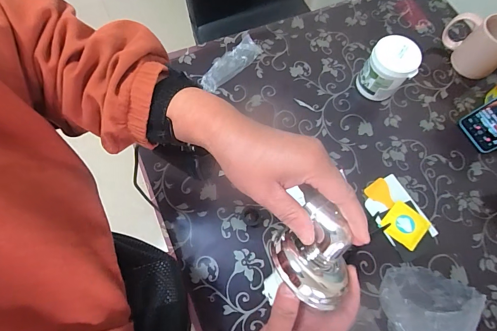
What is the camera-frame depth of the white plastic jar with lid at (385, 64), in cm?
60.2
